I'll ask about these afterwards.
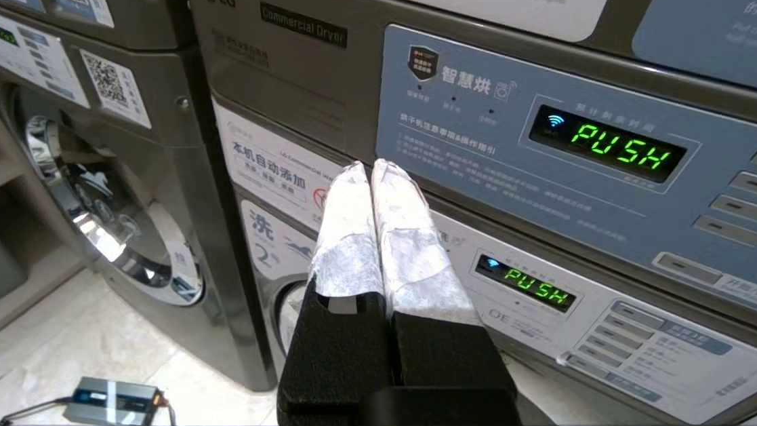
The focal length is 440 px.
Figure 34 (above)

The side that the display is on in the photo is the right.
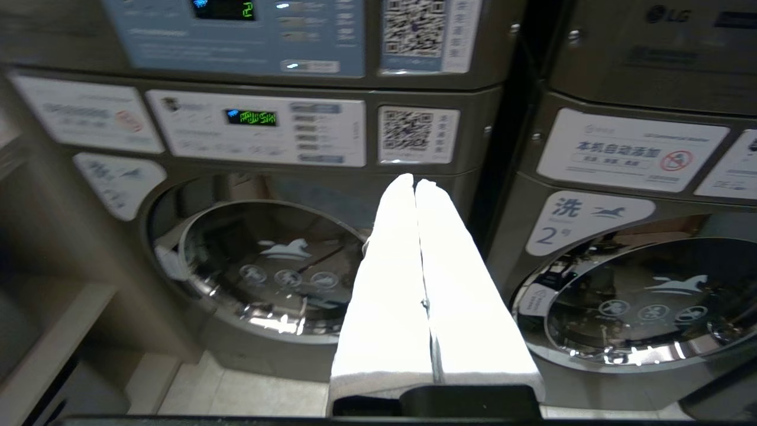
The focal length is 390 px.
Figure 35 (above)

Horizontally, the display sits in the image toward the left.
